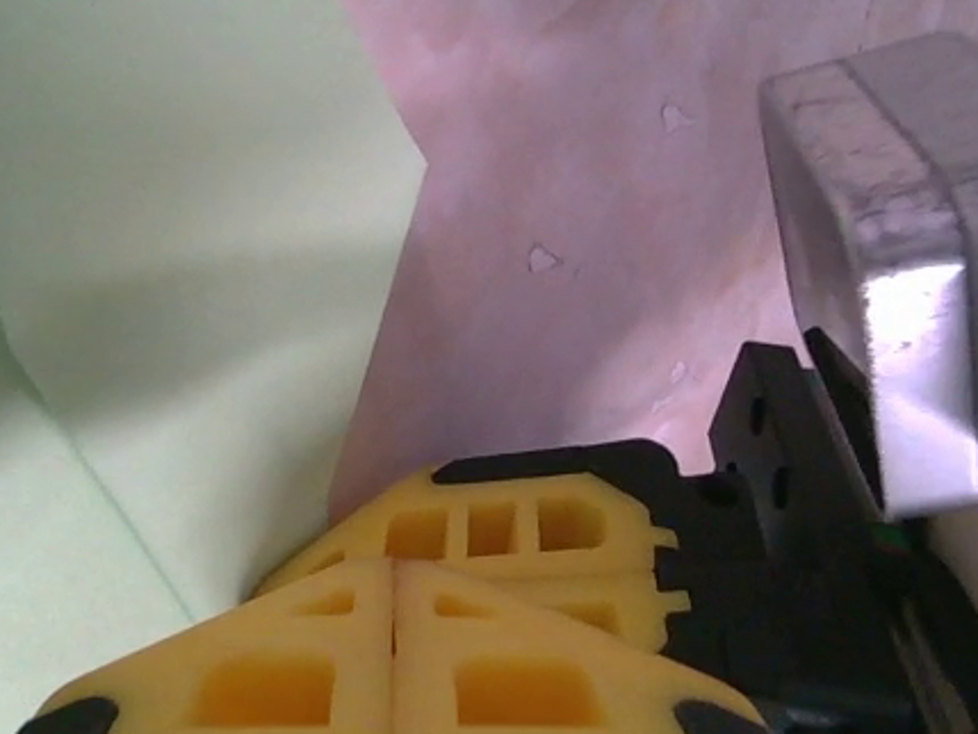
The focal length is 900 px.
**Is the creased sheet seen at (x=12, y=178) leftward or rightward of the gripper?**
Left.

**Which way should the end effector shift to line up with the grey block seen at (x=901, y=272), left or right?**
Right.

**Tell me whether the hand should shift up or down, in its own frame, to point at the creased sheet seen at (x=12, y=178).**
Up.

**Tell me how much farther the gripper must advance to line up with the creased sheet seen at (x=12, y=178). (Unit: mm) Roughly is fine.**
23 mm.

